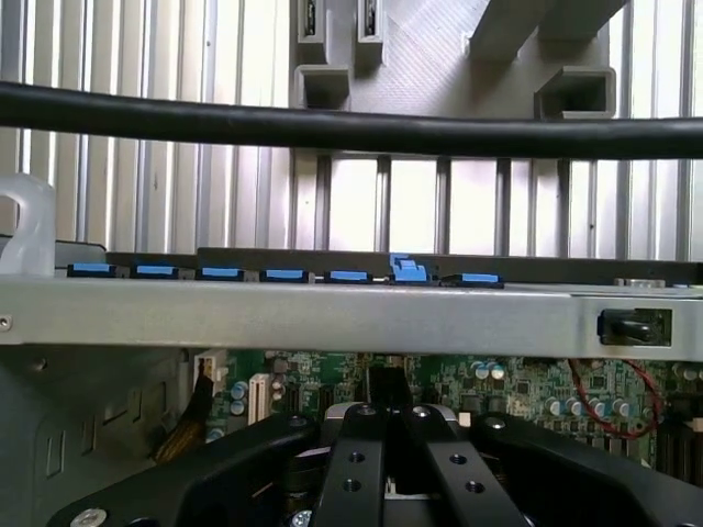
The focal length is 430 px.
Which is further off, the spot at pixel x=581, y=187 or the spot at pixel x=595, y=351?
spot at pixel x=581, y=187
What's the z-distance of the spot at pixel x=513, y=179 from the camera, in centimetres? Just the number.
28.6
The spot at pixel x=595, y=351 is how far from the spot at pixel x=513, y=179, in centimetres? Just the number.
19.6
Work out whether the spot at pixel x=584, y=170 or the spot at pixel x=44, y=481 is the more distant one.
spot at pixel x=584, y=170
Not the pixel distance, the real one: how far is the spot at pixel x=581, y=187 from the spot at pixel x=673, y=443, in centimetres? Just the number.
16.7
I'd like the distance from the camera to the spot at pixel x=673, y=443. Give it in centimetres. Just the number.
25.7
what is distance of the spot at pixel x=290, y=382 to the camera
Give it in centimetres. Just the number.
26.5
